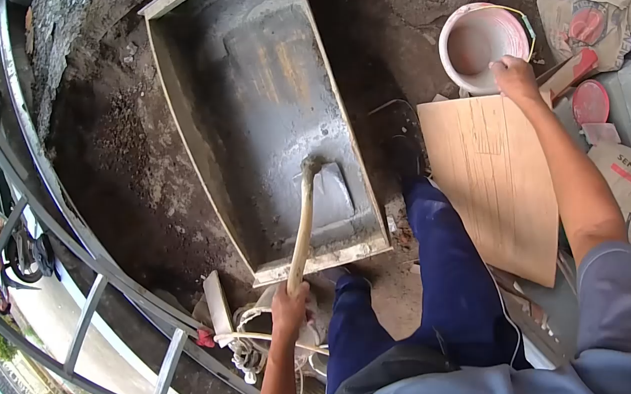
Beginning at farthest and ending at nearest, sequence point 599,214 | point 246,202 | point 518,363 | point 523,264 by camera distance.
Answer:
1. point 246,202
2. point 523,264
3. point 518,363
4. point 599,214

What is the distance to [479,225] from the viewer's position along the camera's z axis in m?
0.90

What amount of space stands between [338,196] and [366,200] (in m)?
0.10

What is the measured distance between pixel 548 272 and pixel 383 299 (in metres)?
0.77

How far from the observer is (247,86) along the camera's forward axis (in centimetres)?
98.4

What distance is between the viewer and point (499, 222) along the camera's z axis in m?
0.80

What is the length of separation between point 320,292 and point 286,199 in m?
0.48

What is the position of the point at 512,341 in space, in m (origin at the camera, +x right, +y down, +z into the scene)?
(0.312, 0.250, 0.392)

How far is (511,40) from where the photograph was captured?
723mm

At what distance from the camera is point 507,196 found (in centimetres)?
73.4

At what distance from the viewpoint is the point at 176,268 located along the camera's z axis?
1.36 m

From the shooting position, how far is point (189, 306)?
1456 mm

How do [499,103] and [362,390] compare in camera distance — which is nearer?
[362,390]

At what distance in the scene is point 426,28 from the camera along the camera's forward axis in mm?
873

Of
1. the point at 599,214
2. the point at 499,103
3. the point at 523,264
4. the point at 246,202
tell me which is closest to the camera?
the point at 599,214

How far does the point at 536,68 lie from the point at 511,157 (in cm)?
48.8

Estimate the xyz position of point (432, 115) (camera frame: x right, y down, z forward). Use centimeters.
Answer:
(37.3, -26.8, 92.1)

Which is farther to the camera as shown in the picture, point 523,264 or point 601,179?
point 523,264

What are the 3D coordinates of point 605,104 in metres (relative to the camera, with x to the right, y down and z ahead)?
(0.932, -0.316, 0.635)

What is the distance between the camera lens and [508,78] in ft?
1.38

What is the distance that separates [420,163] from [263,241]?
0.64 meters

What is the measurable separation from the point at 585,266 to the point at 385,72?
35.67 inches

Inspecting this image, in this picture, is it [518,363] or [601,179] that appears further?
[518,363]
